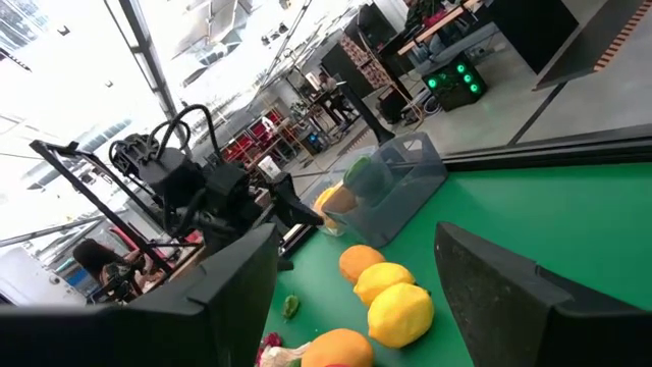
Prompt: open gripper how much for the lemon located at (x=401, y=310)?
Response: around 6.7 cm

Prompt: Give me the depth of the lemon located at (x=401, y=310).
Response: around 31.2 cm

